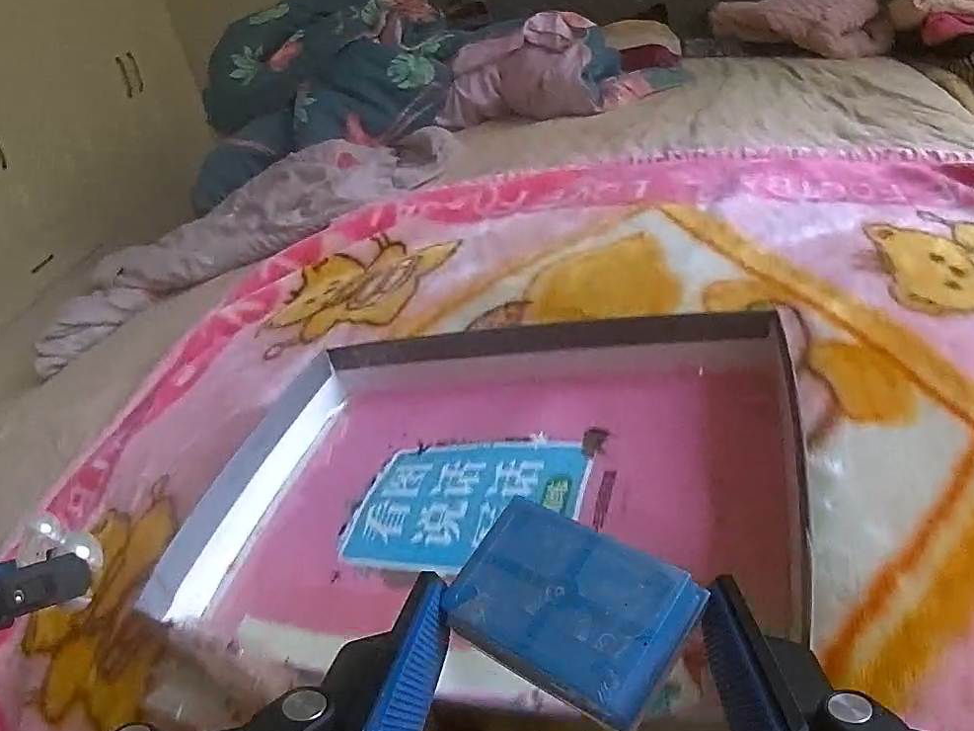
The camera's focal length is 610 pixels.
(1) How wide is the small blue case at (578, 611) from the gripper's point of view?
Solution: 2.9 centimetres
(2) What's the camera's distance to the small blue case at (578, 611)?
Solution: 10.0 centimetres
